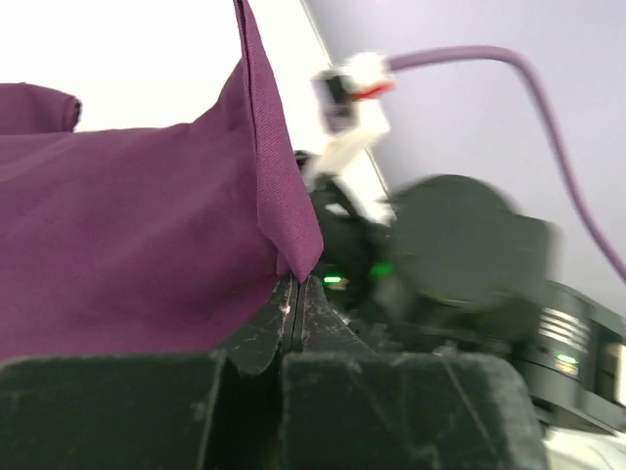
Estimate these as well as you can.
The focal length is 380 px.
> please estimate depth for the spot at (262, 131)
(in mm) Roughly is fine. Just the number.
128
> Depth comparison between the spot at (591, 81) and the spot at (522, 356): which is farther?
spot at (591, 81)
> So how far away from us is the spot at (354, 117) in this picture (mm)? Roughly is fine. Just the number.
214
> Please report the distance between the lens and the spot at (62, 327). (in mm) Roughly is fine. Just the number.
190
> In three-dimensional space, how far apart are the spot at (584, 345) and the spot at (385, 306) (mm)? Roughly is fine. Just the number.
112
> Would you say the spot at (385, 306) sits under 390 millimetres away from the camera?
Yep.
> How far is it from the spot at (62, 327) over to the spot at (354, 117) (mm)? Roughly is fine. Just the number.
188
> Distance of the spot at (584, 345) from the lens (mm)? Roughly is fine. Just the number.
202
